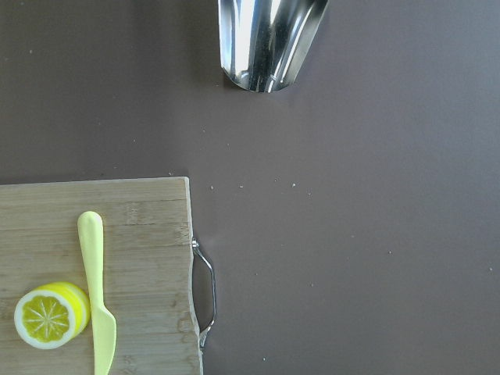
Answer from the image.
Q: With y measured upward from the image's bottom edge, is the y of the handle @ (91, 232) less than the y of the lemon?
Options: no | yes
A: no
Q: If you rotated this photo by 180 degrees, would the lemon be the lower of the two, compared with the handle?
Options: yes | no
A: no
